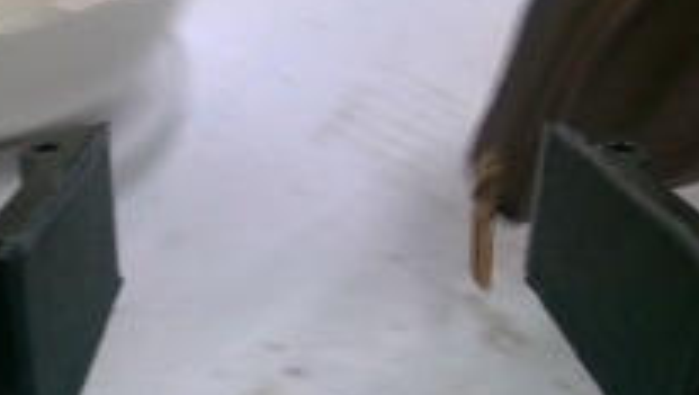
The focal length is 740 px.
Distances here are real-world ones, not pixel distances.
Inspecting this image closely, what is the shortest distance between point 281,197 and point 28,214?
6.40 inches

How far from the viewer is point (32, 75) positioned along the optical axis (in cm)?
16.7

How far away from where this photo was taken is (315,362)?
0.19 m

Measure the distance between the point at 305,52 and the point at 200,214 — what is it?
4.45 inches

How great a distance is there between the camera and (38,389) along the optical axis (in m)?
0.07

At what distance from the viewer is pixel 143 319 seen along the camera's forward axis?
18.9 centimetres

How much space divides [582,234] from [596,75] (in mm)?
96

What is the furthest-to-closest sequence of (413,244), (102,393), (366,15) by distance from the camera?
(366,15)
(413,244)
(102,393)

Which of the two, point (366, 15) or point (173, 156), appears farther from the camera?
point (366, 15)

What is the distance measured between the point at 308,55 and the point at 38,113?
5.78 inches

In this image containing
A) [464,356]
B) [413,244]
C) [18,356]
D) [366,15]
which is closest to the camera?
[18,356]

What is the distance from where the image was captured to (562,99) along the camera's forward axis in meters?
0.19

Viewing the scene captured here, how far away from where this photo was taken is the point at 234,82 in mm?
281

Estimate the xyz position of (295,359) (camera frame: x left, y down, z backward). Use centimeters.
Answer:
(1.5, 4.2, -19.2)

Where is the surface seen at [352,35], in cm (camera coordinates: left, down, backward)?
(-0.1, -7.3, -33.1)

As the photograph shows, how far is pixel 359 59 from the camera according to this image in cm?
31.5

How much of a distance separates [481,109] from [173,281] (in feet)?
0.52

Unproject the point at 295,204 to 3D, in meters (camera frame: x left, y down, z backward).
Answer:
(0.018, 0.002, -0.237)

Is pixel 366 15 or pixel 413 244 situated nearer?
pixel 413 244

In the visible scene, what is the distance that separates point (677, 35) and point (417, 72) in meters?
0.14

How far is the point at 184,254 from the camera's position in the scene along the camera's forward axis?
0.687ft

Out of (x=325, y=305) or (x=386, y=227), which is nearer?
(x=325, y=305)

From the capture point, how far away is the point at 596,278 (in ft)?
0.32
